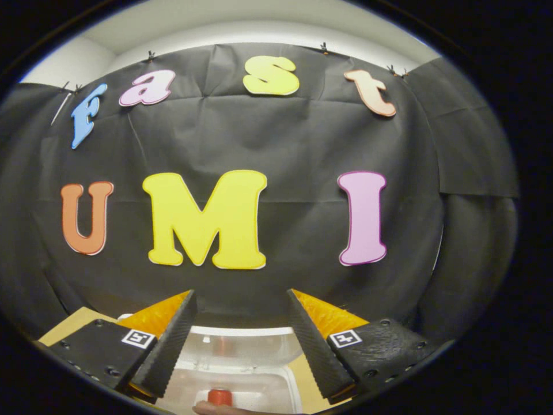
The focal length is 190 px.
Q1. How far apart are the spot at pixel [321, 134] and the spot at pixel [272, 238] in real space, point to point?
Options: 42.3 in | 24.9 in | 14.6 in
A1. 14.6 in

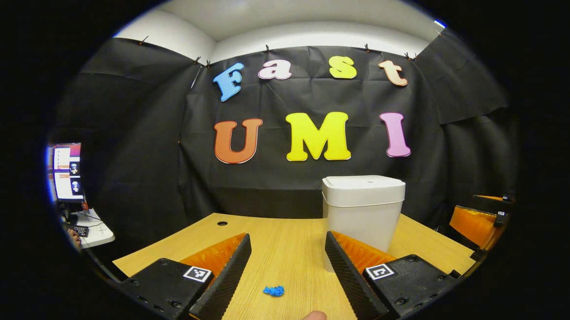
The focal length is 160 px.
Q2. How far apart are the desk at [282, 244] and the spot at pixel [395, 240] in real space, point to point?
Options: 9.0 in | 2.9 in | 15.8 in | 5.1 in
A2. 15.8 in

